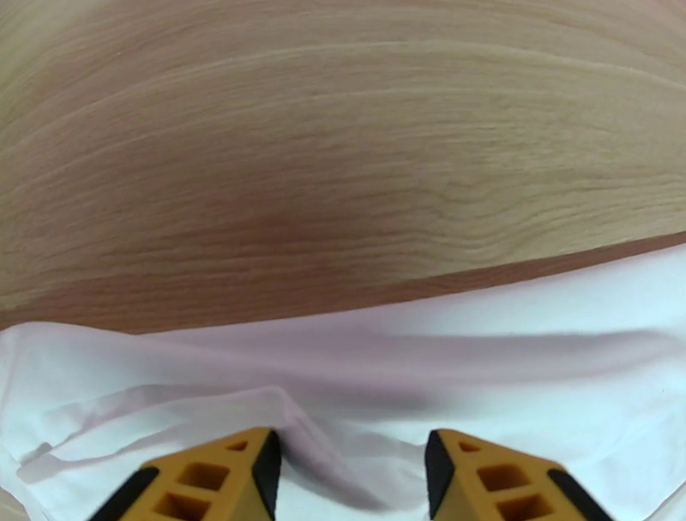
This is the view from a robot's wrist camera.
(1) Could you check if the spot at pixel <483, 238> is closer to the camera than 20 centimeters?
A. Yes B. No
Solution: A. Yes
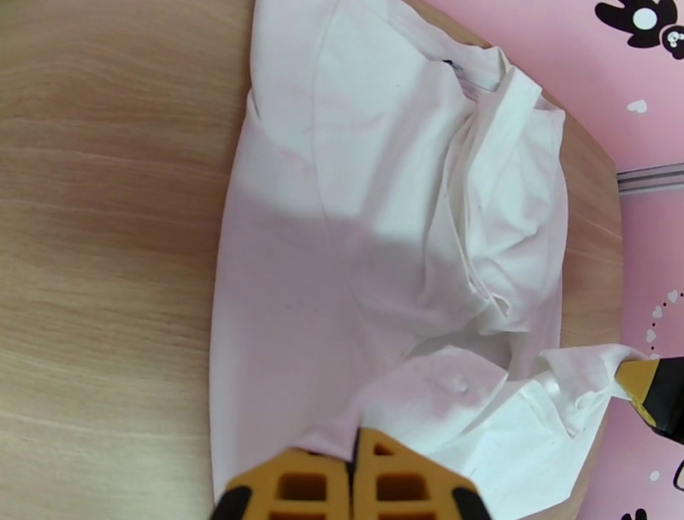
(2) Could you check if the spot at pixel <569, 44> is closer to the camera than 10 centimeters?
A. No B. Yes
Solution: A. No
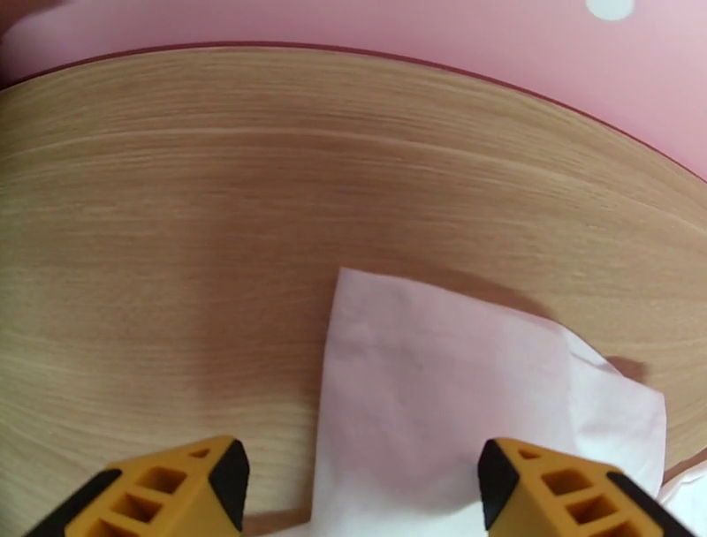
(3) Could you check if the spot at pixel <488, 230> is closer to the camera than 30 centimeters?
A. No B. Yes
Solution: B. Yes
